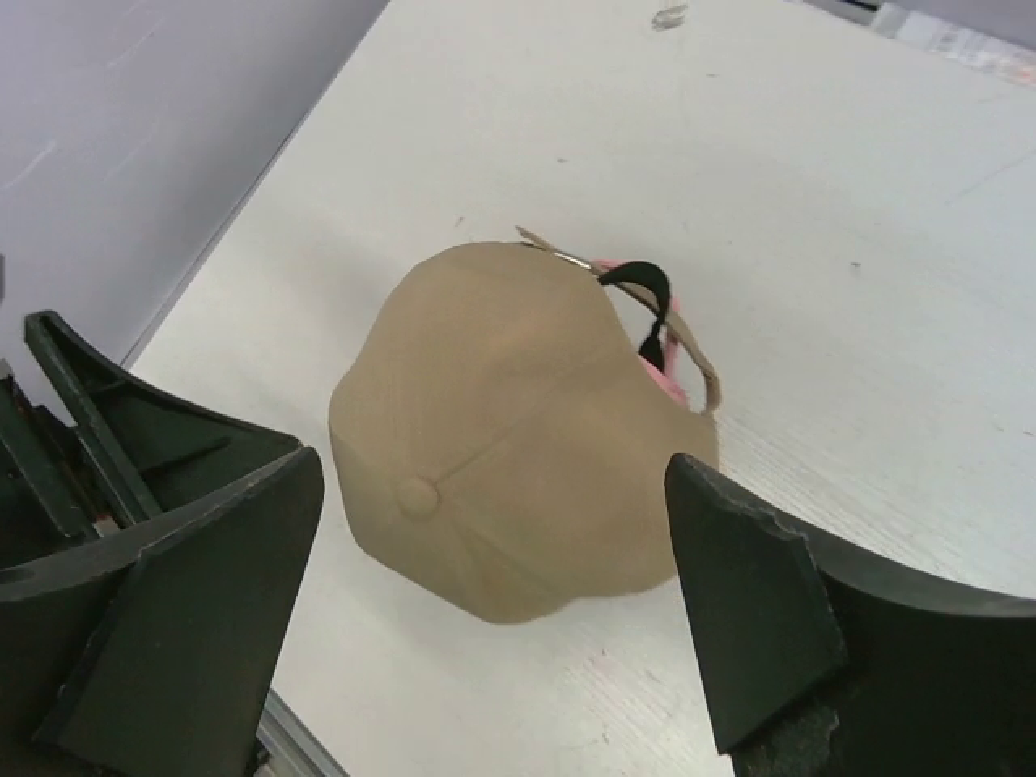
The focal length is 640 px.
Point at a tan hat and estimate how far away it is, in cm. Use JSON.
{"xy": [505, 429], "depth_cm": 24.5}
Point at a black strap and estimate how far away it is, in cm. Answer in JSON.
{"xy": [641, 274], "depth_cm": 28.8}
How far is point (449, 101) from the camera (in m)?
0.583
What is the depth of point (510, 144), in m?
0.554
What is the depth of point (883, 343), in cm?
43.5
